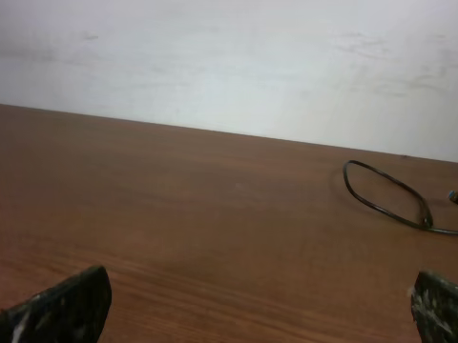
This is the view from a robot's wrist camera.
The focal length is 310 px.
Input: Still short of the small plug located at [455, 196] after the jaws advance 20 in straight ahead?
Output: No.
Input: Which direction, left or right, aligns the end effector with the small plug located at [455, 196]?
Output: Right.
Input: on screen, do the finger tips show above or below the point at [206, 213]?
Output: Below.
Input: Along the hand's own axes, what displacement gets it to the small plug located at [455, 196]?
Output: 10.2 in right, 5.3 in down, 11.7 in forward.
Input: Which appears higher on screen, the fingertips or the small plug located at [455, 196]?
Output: The small plug located at [455, 196].
